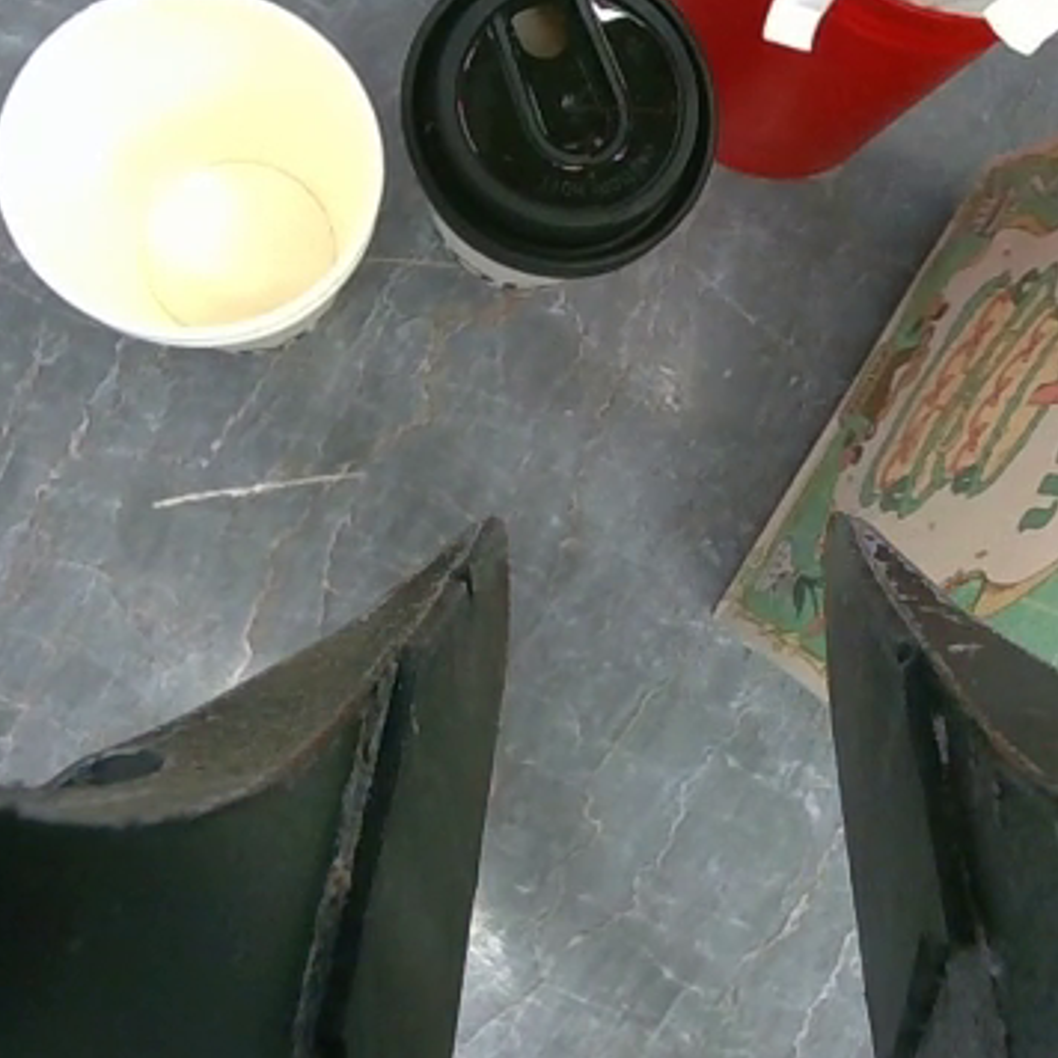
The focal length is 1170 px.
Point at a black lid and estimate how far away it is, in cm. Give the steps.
Pixel: (557, 87)
Endpoints: (405, 114), (711, 114)
Size in pixels = 711 - 405 = 306 px
True size ~ 8.4 cm
Distance = focal length * true size / size in pixels = 1170 * 8.4 / 306 = 32.1 cm
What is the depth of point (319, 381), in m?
0.408
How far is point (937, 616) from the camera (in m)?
0.108
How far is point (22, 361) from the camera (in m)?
0.385
